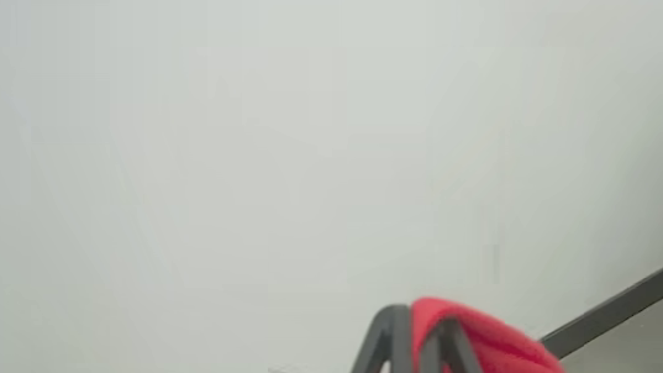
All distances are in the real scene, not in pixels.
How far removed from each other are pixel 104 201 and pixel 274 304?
192 mm

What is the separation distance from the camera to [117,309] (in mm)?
605

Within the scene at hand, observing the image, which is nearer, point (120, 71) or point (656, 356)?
point (120, 71)

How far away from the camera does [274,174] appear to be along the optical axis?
611 millimetres

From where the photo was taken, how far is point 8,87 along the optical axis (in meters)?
0.536

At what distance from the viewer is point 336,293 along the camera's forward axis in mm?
663

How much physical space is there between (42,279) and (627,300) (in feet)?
2.368

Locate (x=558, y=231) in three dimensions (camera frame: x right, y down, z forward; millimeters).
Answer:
(287, 54, 727)

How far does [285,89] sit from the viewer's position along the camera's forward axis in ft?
1.941

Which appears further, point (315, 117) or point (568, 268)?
point (568, 268)

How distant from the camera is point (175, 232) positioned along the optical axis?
0.600m

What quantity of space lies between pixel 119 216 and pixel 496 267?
1.384 feet

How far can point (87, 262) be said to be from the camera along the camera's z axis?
0.586 m

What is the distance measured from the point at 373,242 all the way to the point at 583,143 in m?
0.283

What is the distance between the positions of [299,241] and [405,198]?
0.123 meters

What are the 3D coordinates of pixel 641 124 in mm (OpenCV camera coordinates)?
(386, -82, 716)

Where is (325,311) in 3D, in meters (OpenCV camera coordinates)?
(-0.006, 0.140, 0.666)

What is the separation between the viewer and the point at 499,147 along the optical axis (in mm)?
669

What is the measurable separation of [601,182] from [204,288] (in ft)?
1.607

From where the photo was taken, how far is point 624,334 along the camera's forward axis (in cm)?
78.1

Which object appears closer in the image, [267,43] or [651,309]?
[267,43]
